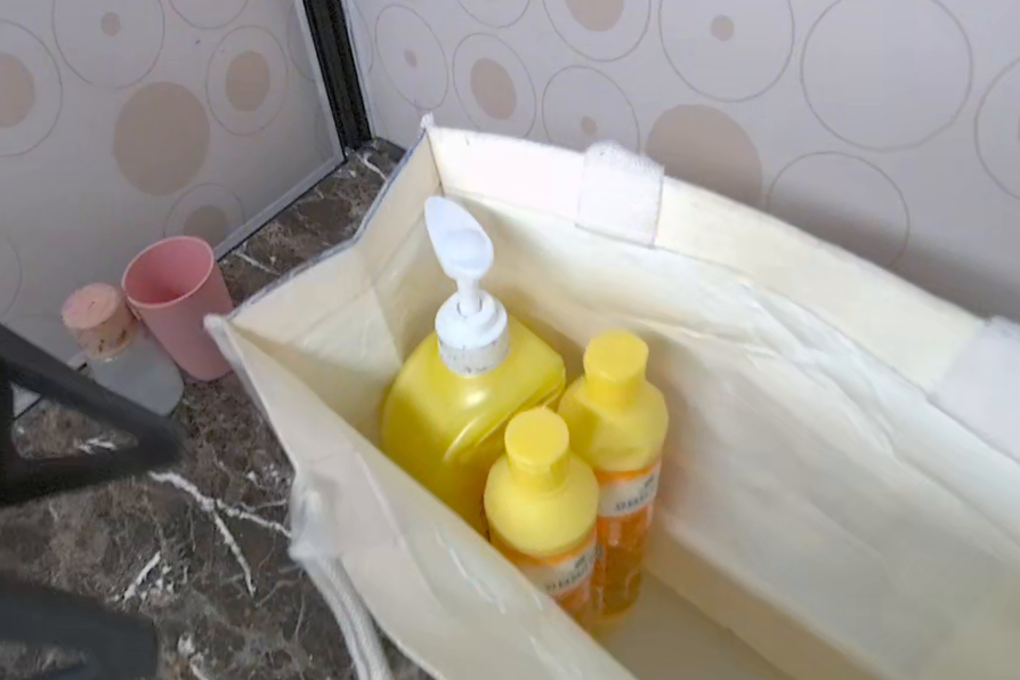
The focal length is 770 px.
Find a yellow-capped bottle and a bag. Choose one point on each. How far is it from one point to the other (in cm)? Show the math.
Yellow-capped bottle: at (539, 495), depth: about 33.4 cm
Bag: at (972, 609), depth: about 33.0 cm
Offset across the image: about 19.2 cm
Depth offset = 33.4 - 33.0 = 0.4 cm
Straight-line distance = sqrt(offset across the image^2 + depth offset^2) = sqrt(19.2^2 + 0.4^2) = 19.2 cm
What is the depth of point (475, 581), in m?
0.30
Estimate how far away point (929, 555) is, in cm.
33.0
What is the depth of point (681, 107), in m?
0.61
